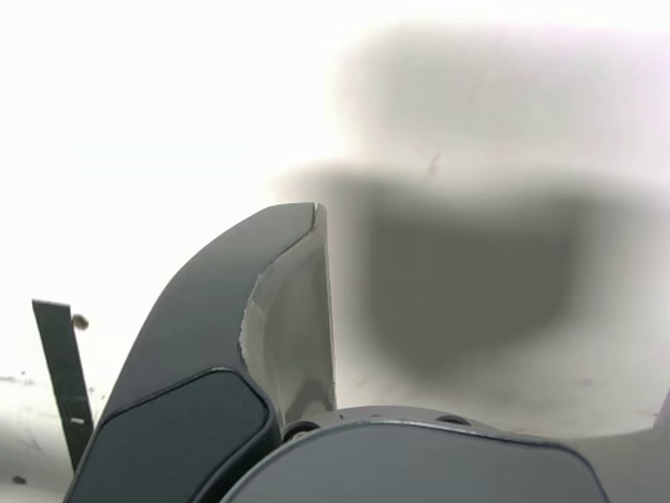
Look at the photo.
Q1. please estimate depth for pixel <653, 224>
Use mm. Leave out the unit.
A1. 197

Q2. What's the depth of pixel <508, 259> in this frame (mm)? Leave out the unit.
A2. 210

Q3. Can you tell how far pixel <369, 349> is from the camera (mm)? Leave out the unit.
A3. 237

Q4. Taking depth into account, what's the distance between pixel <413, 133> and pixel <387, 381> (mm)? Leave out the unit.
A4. 122

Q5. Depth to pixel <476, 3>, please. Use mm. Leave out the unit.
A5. 167

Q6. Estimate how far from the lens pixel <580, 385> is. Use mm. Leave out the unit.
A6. 237

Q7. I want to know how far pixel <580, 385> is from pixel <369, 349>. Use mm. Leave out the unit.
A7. 100

